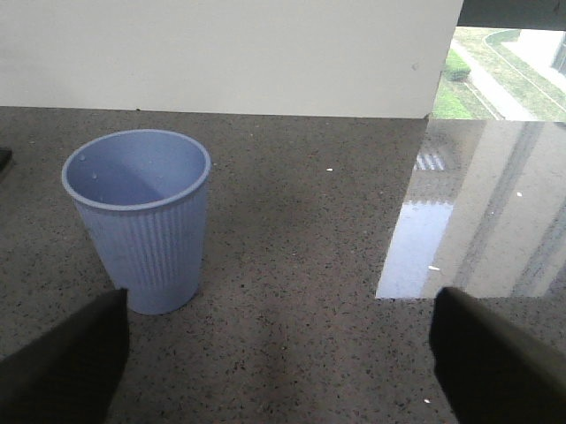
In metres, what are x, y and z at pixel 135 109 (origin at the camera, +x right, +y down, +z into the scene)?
(-0.181, -0.112, 0.523)

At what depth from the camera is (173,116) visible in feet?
1.687

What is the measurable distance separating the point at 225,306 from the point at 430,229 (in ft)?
0.651

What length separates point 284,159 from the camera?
461 mm

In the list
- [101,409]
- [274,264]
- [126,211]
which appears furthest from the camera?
[274,264]

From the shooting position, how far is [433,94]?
1.739 feet

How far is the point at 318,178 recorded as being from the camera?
43.8 cm

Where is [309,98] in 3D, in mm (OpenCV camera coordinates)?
(27, -126, 524)

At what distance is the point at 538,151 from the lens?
1.671ft

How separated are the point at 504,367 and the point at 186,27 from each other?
469 millimetres

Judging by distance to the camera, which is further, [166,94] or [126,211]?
[166,94]

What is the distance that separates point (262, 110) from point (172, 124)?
0.109 metres

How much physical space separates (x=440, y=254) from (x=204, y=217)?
20.6 cm

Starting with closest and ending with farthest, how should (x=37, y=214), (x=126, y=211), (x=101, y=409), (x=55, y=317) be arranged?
1. (x=101, y=409)
2. (x=126, y=211)
3. (x=55, y=317)
4. (x=37, y=214)

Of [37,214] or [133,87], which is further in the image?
[133,87]

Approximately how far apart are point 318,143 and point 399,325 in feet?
0.793

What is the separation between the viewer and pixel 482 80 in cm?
65.9

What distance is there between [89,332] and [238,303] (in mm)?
230

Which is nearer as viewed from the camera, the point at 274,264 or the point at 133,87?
the point at 274,264

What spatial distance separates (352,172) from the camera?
45.0cm

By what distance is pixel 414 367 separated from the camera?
0.282 metres

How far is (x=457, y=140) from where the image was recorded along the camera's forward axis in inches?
20.16

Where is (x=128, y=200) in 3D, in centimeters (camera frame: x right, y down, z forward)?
(-10.7, -0.1, 29.6)
